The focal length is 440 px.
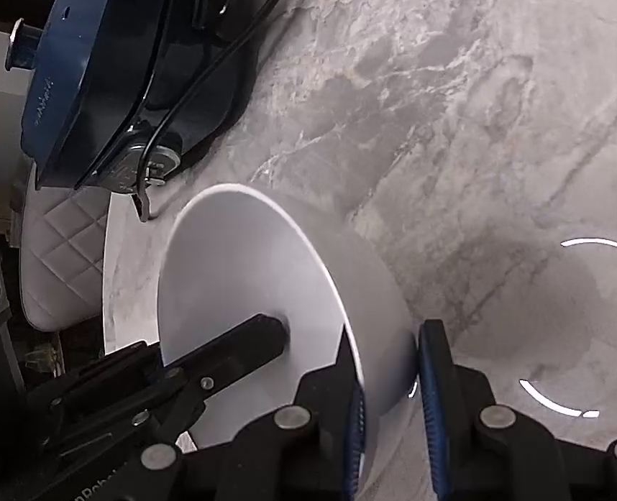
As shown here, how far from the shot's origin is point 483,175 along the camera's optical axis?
0.205 metres

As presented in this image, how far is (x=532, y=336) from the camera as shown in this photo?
182 mm

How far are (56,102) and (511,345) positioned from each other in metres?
0.382

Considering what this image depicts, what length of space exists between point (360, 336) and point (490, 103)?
161 mm

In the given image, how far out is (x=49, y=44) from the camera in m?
0.301

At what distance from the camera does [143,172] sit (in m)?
0.360

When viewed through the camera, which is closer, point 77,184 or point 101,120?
point 101,120

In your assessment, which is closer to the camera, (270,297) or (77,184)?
(270,297)

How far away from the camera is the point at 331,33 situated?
0.299 m

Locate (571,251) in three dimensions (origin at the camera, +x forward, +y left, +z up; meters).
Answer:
(0.169, -0.115, -0.002)

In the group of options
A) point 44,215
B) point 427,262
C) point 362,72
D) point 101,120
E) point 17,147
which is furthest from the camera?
point 17,147

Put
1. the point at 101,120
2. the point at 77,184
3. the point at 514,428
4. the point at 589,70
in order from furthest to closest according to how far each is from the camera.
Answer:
the point at 77,184
the point at 101,120
the point at 589,70
the point at 514,428

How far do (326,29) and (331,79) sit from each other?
0.047 m

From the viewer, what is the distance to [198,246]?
0.168m

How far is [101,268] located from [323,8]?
1.008 meters

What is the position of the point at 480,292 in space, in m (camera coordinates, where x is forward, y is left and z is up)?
(0.204, -0.084, -0.022)

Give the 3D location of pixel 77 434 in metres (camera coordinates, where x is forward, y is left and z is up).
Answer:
(0.116, 0.075, -0.057)

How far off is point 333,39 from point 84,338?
392.7 centimetres

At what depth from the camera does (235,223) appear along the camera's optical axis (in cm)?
16.3

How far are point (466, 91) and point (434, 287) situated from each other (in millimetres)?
107

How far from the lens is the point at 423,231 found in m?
0.232

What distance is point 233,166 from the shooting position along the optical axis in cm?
38.6

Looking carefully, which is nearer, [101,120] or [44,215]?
[101,120]
